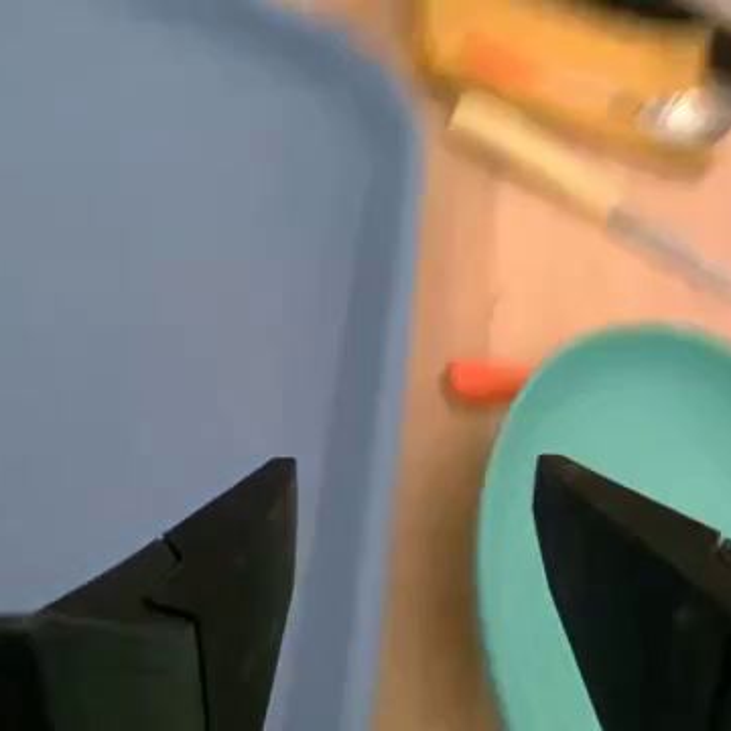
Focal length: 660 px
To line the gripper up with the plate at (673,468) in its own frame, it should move 5.3 inches right and 3.5 inches down.
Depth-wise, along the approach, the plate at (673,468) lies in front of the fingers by 6.5 inches.
